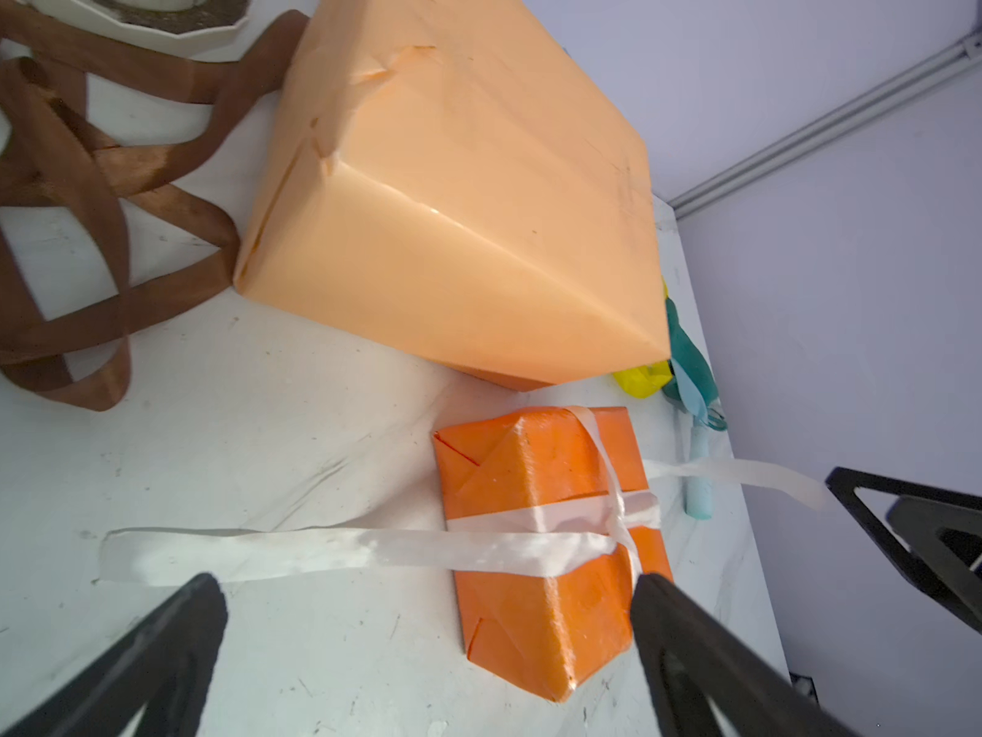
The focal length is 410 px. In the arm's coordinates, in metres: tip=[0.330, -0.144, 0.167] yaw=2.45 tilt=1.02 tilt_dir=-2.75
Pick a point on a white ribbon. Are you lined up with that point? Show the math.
White ribbon: at (301, 549)
Where the gripper would land if it went straight down: (254, 567)
Gap right in the picture ≈ 0.023 m
Gap up in the picture ≈ 0.007 m
Picture right, in the arm's axes = (cos(yaw), sin(yaw)) = (cos(2.45), sin(2.45)) = (-0.770, 0.638)
Picture up, in the arm's axes = (-sin(yaw), cos(yaw)) = (-0.638, -0.770)
Move = gap right · picture right + gap up · picture up = 0.023 · (-0.770, 0.638) + 0.007 · (-0.638, -0.770) = (-0.022, 0.009) m
Goal = tip + move = (0.330, -0.144) + (-0.022, 0.009) = (0.308, -0.135) m
Distance to move = √((-0.022)² + 0.009²) = 0.024 m
Lined up (within 0.02 m)? 0.024 ≥ 0.02, so no
